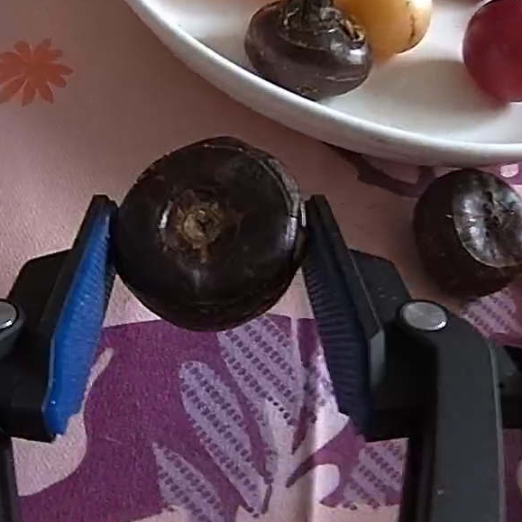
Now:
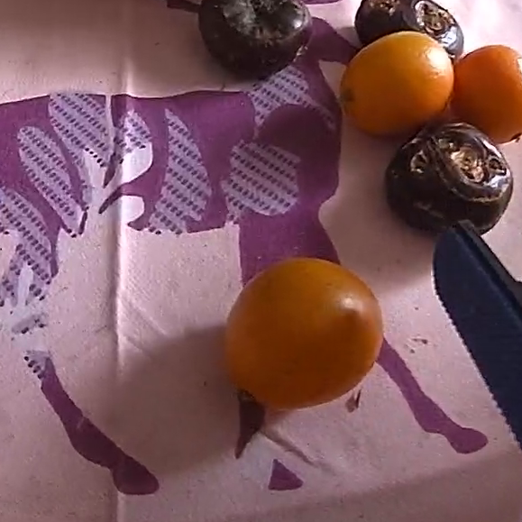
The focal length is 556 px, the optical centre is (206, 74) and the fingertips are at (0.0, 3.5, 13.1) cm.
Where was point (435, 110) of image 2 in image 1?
out of view
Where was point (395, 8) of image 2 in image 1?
out of view
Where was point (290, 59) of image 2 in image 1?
[510, 280]
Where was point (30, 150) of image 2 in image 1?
[197, 396]
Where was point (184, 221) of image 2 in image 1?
[383, 492]
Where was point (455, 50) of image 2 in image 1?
out of view
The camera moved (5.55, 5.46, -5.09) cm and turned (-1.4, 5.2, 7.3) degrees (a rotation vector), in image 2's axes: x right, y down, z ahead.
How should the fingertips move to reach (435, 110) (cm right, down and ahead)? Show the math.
Match in image 1: out of view, so can't triangulate
Depth ≈ 17.6 cm
Right of the camera ≈ 7.7 cm
Down from the camera ≈ 1.2 cm
Offset = (right, down, depth) − fingertips = (7.7, 1.2, 17.6) − (0.0, 3.5, 13.1) = (7.7, -2.3, 4.5) cm
Would closing now pinch that exact spot? no
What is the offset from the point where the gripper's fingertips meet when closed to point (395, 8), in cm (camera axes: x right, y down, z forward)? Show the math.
Match in image 1: out of view, so can't triangulate
Depth ≈ 21.0 cm
Right of the camera ≈ 7.5 cm
Down from the camera ≈ -2.6 cm
Offset = (right, down, depth) − fingertips = (7.5, -2.6, 21.0) − (0.0, 3.5, 13.1) = (7.5, -6.1, 7.9) cm
Would closing now pinch that exact spot? no
